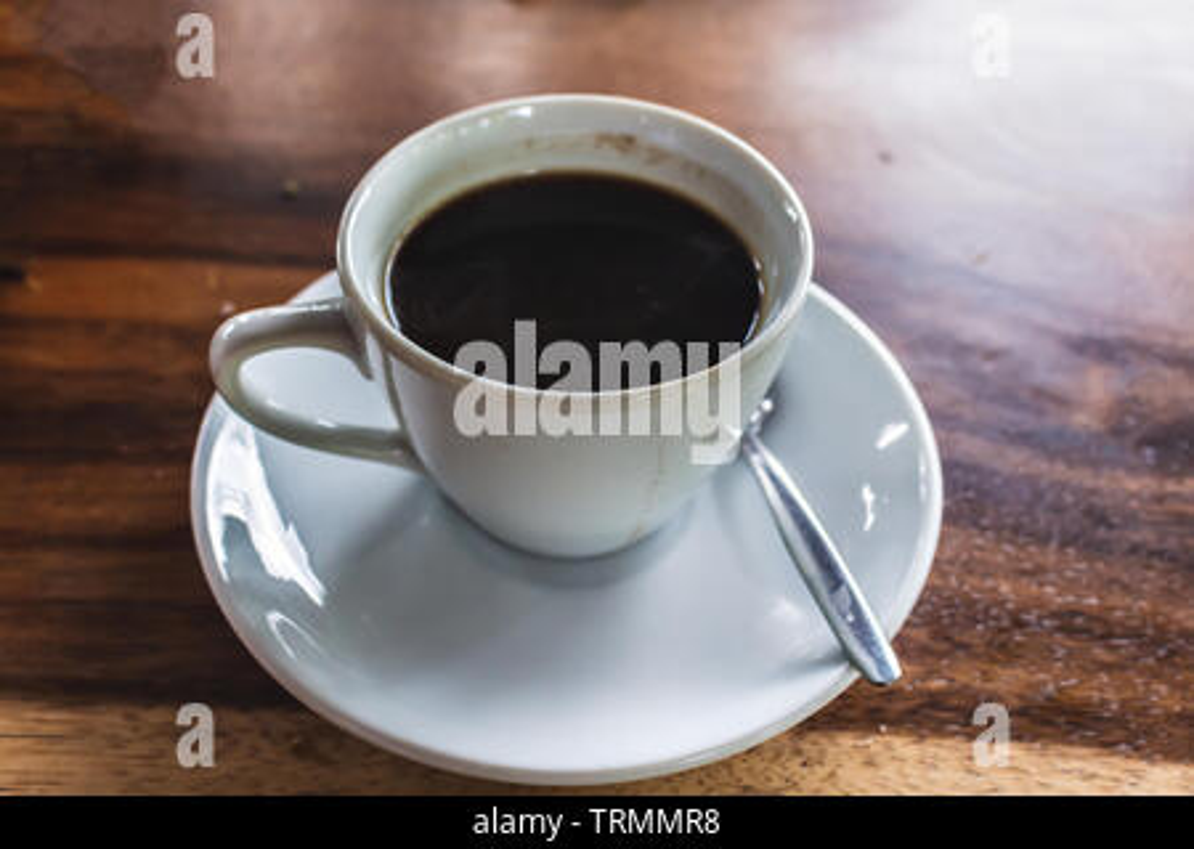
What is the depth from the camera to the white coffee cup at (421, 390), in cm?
26.6
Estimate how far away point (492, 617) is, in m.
0.261
